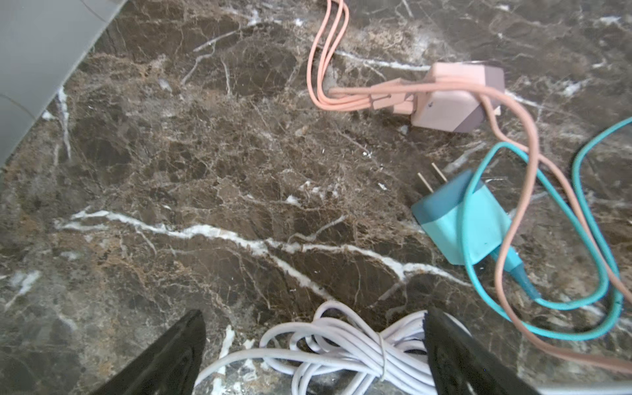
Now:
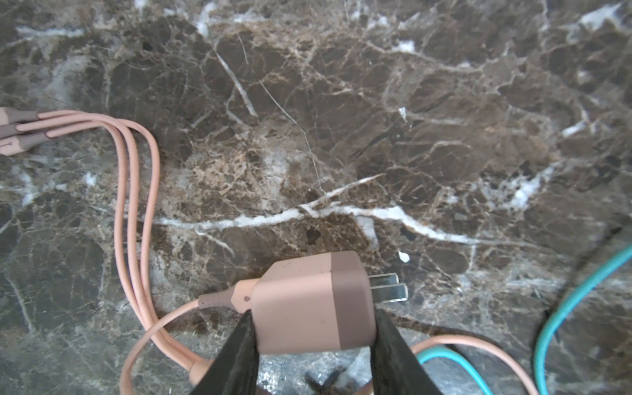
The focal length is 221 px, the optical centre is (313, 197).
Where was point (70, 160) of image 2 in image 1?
[288, 10]
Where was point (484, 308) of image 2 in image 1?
[545, 144]
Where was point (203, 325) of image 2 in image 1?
[357, 116]
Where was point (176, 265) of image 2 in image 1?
[345, 78]
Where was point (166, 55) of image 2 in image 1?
out of view
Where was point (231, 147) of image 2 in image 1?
[394, 27]
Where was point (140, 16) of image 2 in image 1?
out of view
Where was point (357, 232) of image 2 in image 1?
hidden
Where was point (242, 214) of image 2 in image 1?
[395, 61]
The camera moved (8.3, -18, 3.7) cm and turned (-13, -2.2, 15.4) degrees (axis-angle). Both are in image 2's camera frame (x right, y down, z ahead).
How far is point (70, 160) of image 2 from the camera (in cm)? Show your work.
In image 1: (288, 10)
Lens distortion: small, but non-square pixels can throw off triangulation
Depth ~ 13.6 cm
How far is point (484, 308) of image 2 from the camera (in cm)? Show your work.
In image 1: (545, 144)
Lens distortion: small, but non-square pixels can throw off triangulation
Depth ~ 11.4 cm
